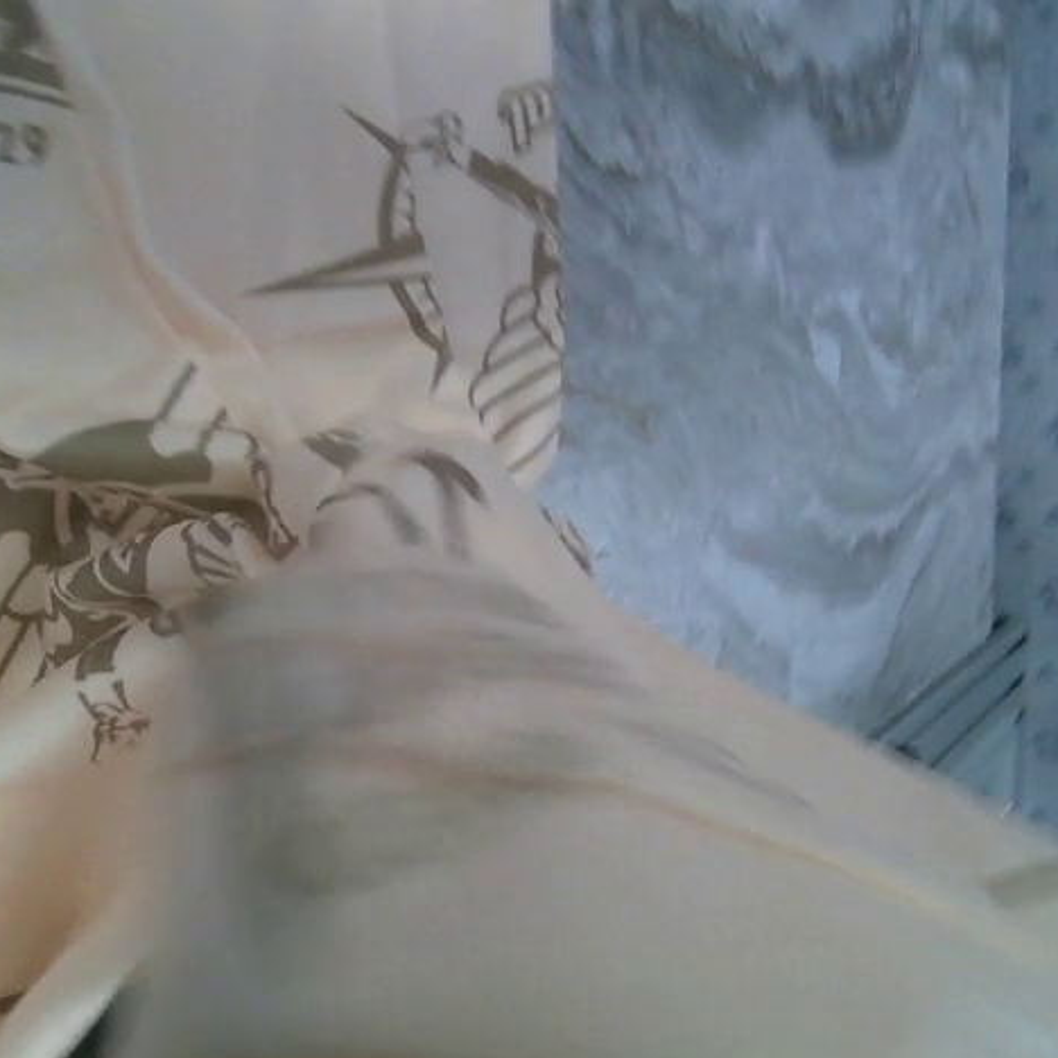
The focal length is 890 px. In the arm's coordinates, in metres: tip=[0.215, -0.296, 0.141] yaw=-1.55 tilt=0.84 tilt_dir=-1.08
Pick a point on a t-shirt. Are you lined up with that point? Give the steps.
T-shirt: pixel (93, 295)
Where the gripper would land if lowered vertically: (164, 714)
Offset right in the image ~ 0.000 m
Offset up in the image ~ 0.074 m
Image right, in the arm's axes = (cos(yaw), sin(yaw)) = (cos(-1.55), sin(-1.55)) = (0.021, -1.000)
Image up, in the arm's axes = (-sin(yaw), cos(yaw)) = (1.000, 0.021)
Move = offset right * image right + offset up * image up = 0.000 * (0.021, -1.000) + 0.074 * (1.000, 0.021) = (0.074, 0.002) m
Target = tip + move = (0.215, -0.296) + (0.074, 0.002) = (0.289, -0.294) m
Distance to move = sqrt(0.074**2 + 0.002**2) = 0.074 m
Lined up (within 0.02 m)? 0.074 >= 0.02, so no
